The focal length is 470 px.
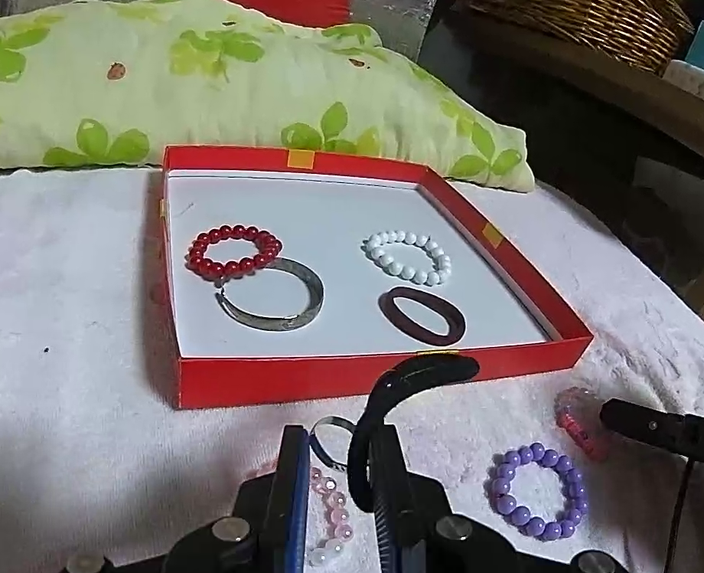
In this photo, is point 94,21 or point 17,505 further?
point 94,21

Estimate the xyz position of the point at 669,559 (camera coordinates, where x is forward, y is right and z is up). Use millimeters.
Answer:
(184, 180, -147)

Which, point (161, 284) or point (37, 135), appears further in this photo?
point (37, 135)

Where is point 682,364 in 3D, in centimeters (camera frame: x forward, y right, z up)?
(36.4, 31.9, -6.8)

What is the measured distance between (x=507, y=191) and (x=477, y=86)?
642mm

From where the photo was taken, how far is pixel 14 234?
0.272 metres

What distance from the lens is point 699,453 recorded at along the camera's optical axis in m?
0.176

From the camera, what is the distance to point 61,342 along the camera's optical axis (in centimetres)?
21.3

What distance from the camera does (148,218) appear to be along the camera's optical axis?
13.03 inches

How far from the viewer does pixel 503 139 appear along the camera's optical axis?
0.582 m

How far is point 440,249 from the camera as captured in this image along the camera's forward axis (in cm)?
36.8

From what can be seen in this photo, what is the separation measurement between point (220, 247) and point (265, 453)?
0.523 feet

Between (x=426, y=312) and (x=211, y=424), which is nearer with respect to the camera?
(x=211, y=424)

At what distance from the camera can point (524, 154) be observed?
0.597 m

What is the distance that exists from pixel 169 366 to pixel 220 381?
0.144ft

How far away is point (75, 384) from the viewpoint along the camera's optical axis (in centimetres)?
19.5

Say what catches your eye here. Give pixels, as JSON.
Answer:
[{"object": "black cord", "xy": [415, 380]}, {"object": "red box", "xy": [366, 376]}]

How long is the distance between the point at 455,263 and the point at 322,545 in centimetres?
25.8
